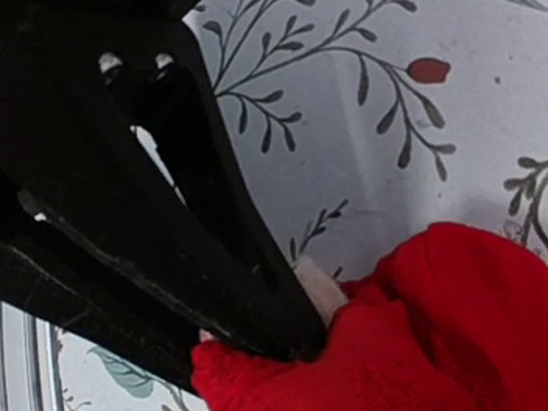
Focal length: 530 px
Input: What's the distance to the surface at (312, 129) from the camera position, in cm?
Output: 14.0 cm
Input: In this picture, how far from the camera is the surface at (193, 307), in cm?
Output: 8.4 cm
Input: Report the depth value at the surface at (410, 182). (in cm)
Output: 12.0 cm
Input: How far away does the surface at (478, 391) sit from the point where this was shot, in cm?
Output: 8.8 cm
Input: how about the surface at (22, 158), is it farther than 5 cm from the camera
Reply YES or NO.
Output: YES
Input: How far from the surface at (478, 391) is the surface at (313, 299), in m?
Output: 0.037 m
